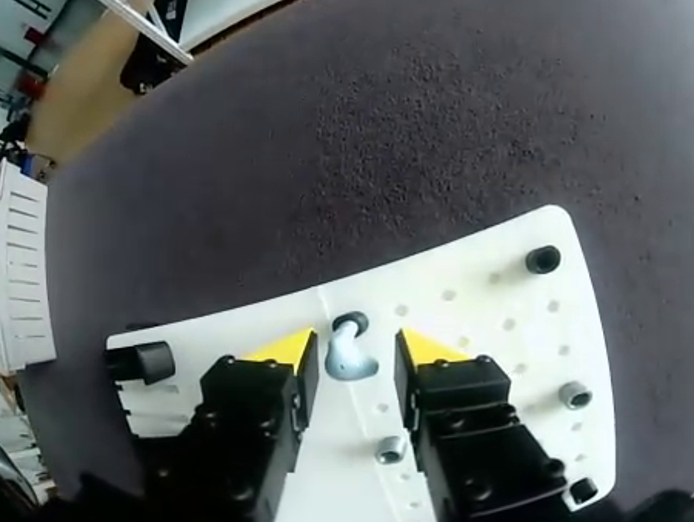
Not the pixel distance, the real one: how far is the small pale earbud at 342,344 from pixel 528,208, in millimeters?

96 millimeters.

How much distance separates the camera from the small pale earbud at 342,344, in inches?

4.0 inches.

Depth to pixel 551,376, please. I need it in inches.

4.4 inches.

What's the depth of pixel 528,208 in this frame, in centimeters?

12.4 centimeters.

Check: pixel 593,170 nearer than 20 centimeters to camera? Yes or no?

Yes.

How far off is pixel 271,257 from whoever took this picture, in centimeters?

16.1 centimeters.

